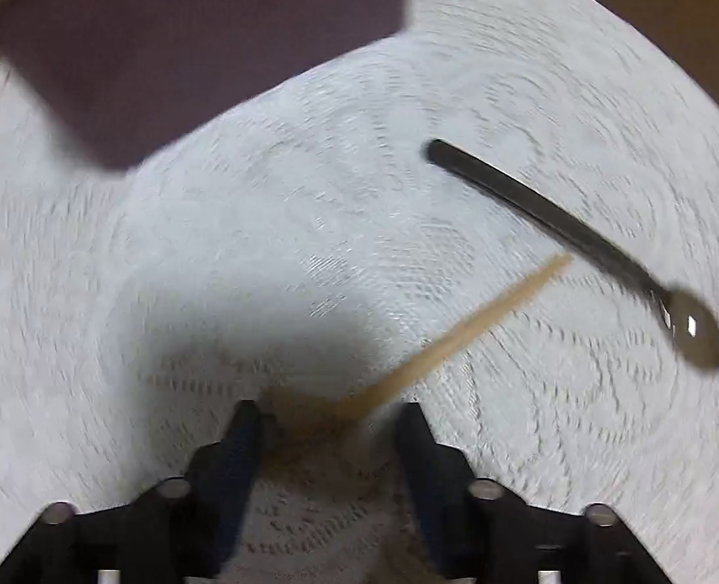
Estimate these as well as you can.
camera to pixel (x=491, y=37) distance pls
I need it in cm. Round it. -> 18 centimeters.
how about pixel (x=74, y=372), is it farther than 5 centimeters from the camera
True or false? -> true
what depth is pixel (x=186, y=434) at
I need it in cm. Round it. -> About 11 centimeters.
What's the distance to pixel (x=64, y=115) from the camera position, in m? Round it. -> Around 0.12 meters.
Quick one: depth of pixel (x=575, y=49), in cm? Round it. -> 18 centimeters from the camera.
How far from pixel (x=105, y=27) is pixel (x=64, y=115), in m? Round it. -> approx 0.04 meters
